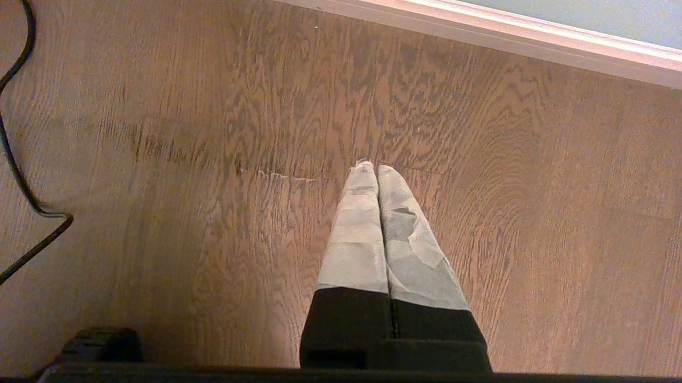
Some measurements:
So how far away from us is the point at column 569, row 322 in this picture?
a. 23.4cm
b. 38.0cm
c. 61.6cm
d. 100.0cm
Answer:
c
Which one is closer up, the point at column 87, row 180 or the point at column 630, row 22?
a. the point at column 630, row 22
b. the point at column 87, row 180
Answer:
a
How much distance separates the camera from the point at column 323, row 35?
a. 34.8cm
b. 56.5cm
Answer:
b
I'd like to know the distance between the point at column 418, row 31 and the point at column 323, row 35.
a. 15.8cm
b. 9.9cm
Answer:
a
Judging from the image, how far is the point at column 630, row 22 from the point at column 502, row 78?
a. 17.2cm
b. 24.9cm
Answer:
a
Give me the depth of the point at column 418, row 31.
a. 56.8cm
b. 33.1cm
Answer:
a
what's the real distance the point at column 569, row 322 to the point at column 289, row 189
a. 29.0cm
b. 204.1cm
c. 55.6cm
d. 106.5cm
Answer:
c
